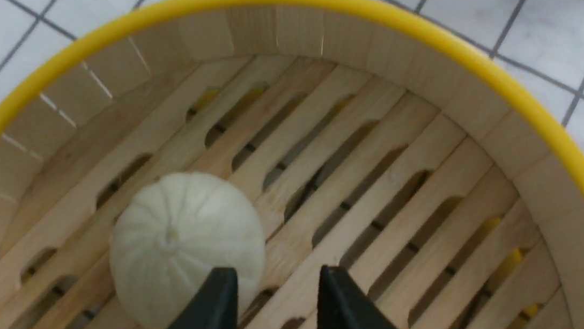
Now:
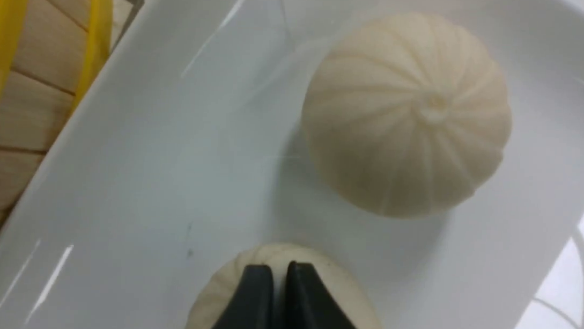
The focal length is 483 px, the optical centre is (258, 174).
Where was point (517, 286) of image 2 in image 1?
out of view
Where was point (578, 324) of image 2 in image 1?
out of view
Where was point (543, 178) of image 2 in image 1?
out of view
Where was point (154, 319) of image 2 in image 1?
out of view
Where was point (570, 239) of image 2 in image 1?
out of view
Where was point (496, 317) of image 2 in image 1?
out of view
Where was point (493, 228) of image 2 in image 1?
out of view
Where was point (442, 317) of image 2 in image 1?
out of view
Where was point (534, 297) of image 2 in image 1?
out of view
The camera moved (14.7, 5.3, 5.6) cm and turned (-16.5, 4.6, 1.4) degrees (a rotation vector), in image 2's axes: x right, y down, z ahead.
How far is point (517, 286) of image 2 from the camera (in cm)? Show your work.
Match in image 1: out of view, so can't triangulate
Depth by eye ~ 14.8 cm
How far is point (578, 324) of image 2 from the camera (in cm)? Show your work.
Match in image 1: out of view, so can't triangulate
Depth by eye ~ 14.7 cm
